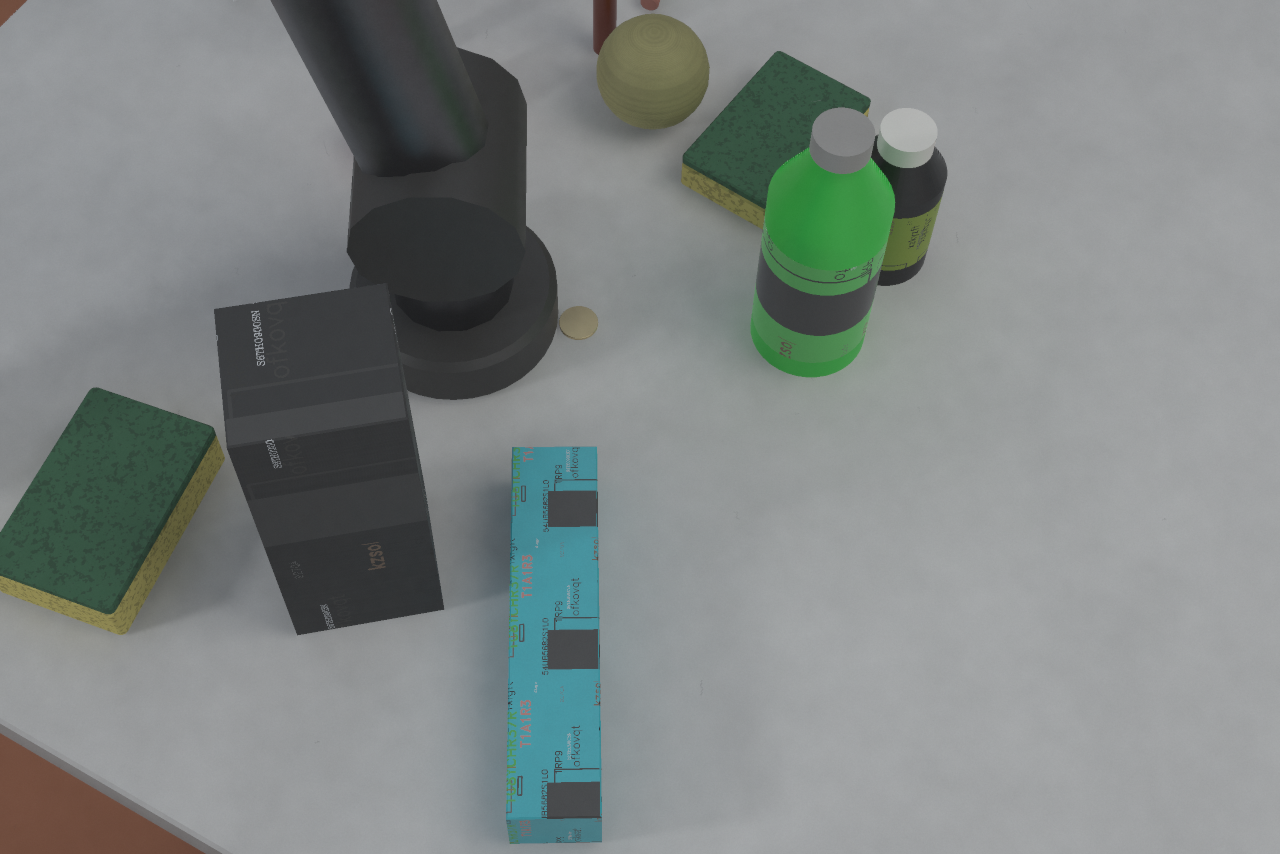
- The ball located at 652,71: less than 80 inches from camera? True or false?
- true
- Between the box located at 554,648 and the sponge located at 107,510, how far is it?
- 9.4 inches
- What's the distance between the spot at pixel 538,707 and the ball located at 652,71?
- 15.0 inches
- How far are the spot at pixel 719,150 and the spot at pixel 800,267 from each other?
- 6.1 inches
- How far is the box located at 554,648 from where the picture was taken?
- 32.3 inches
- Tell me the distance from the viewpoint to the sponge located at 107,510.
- 33.8 inches
